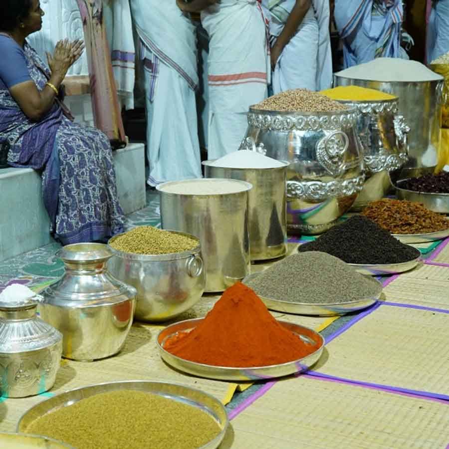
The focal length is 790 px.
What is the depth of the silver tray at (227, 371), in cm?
148.3
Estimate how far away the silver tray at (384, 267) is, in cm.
215.6
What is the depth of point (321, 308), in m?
1.844
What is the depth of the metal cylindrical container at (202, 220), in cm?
197.4
